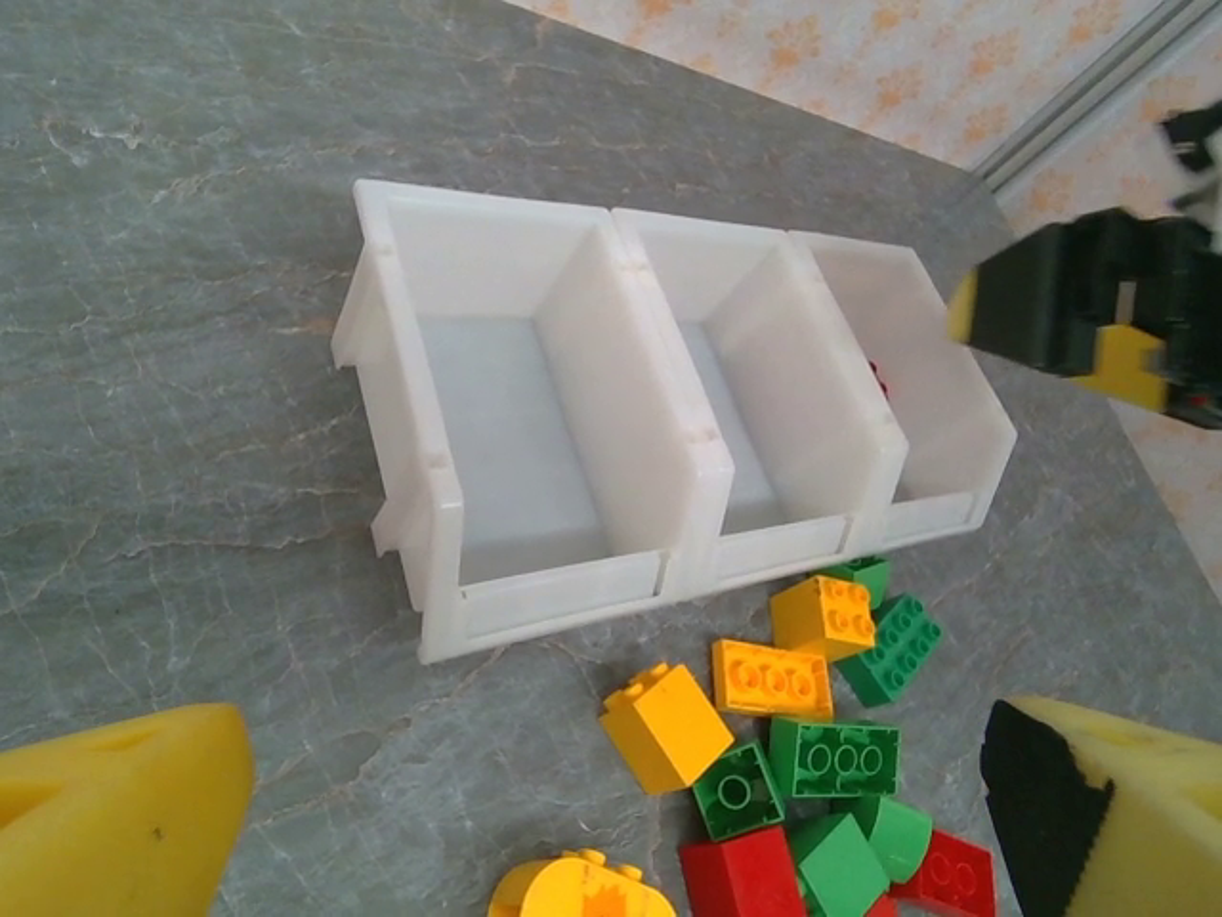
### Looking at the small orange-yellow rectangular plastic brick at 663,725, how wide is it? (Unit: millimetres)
Close to 43 mm.

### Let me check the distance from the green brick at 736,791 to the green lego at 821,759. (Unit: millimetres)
approx 46 mm

